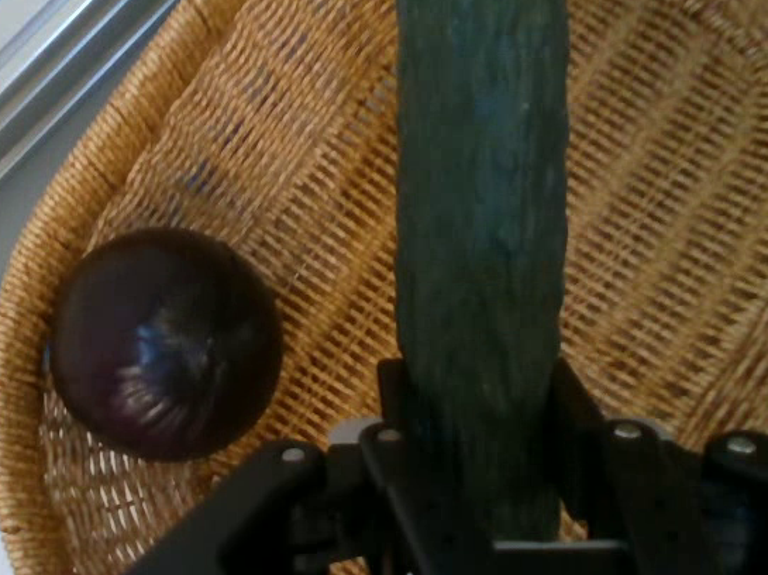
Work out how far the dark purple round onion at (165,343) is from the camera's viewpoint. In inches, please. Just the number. 10.4
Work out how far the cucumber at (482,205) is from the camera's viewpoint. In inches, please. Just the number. 5.7
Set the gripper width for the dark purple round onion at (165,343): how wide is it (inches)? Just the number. 3.0
